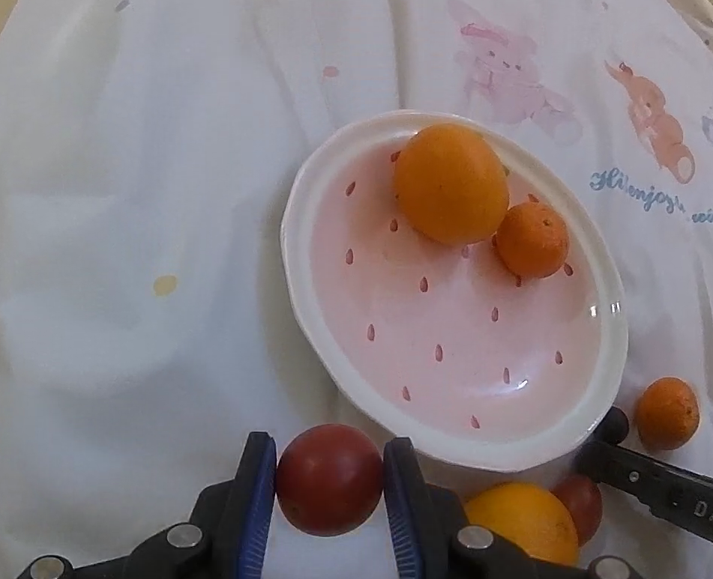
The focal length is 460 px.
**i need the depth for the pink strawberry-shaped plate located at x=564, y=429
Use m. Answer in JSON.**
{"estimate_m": 0.201}

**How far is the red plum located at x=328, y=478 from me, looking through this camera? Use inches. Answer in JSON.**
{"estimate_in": 4.2}

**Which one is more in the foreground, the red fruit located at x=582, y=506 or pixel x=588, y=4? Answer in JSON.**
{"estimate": "red fruit located at x=582, y=506"}

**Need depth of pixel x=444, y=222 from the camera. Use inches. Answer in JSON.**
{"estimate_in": 8.5}

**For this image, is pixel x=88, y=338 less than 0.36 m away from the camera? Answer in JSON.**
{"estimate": true}

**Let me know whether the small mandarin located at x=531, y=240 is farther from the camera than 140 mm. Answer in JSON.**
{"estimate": true}

